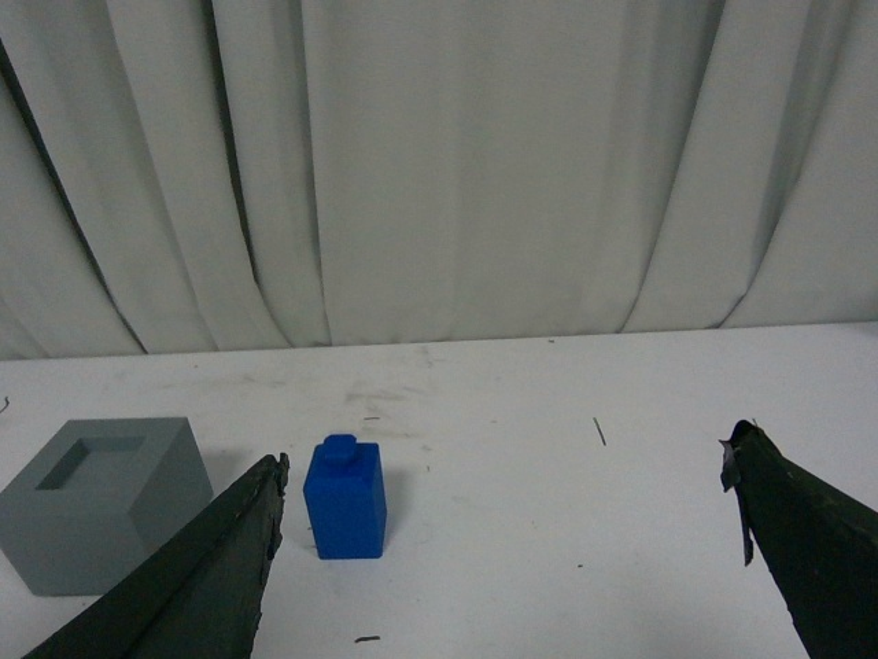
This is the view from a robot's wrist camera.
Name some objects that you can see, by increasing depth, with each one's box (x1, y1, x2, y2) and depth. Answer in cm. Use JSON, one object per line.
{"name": "gray box", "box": [0, 417, 213, 596], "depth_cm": 33.1}
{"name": "blue block", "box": [303, 435, 387, 560], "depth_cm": 34.7}

